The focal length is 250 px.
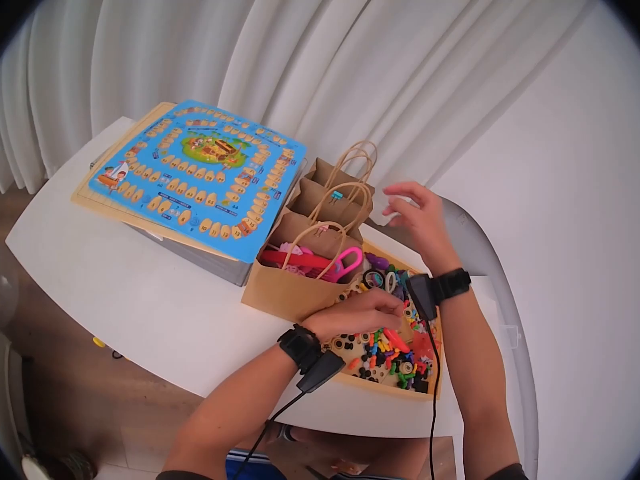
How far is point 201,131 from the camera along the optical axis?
0.363 metres

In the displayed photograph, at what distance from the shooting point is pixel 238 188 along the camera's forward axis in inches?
13.10

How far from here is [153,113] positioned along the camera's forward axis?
0.344m

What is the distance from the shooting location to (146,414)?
0.561m

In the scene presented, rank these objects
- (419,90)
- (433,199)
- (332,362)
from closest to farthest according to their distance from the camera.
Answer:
(332,362)
(433,199)
(419,90)

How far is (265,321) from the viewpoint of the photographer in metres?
0.387

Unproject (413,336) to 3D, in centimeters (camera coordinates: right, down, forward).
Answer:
(19.7, 20.1, 46.6)

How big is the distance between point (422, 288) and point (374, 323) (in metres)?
0.085

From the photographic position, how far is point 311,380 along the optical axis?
0.292m

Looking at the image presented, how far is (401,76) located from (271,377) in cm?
83.7

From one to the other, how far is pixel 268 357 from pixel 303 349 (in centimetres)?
4.7

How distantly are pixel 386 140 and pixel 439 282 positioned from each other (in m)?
0.649

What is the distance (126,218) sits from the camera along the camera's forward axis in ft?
0.804

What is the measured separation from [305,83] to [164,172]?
53.7 cm

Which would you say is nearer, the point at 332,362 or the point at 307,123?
the point at 332,362

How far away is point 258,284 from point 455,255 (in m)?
0.271

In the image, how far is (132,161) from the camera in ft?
0.901

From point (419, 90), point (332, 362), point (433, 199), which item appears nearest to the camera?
point (332, 362)

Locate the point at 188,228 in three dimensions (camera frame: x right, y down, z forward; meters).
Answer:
(-0.158, -0.016, 0.268)

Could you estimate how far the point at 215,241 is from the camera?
0.906 ft

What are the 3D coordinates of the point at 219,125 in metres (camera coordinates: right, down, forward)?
(-0.183, -0.213, 0.390)
